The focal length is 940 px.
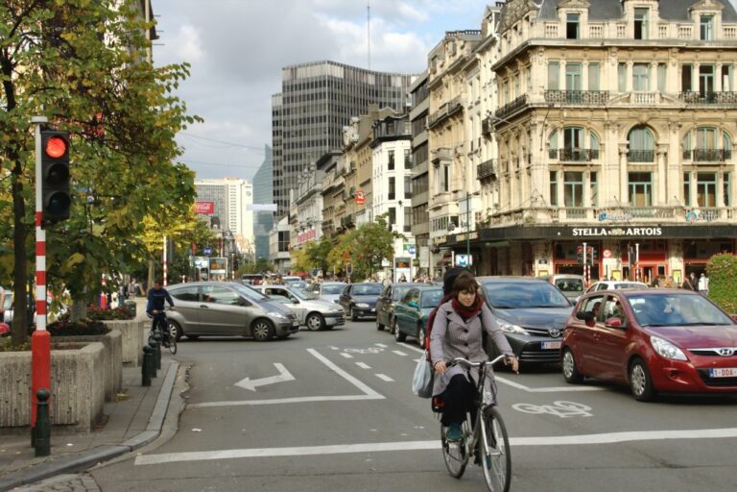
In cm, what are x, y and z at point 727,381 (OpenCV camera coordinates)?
(446, 168, 1172)

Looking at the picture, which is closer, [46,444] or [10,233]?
[46,444]

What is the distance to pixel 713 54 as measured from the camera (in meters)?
58.9

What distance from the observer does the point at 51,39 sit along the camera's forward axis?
11617mm

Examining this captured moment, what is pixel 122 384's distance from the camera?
14.8 m

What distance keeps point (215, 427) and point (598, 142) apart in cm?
5007

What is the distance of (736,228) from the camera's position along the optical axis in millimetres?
57344

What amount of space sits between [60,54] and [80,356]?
387cm

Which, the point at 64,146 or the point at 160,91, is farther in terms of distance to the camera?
the point at 160,91

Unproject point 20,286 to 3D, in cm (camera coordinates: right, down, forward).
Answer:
(-422, 49, 1145)

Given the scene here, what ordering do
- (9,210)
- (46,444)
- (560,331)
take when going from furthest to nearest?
(560,331)
(9,210)
(46,444)

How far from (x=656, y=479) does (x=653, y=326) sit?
17.6 feet

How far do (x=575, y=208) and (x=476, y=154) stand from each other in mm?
14722

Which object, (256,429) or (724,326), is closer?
(256,429)

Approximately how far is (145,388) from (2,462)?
6.03m

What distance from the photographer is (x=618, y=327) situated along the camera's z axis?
43.1 ft

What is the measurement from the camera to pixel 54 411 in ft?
33.2

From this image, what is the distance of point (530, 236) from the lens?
56125 millimetres

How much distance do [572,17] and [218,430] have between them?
52.0 meters

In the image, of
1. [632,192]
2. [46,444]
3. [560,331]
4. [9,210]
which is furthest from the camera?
[632,192]

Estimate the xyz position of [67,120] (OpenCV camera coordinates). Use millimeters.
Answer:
(-3693, -1537, 11594)

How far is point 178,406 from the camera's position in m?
13.0

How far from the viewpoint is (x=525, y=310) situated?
1753 centimetres
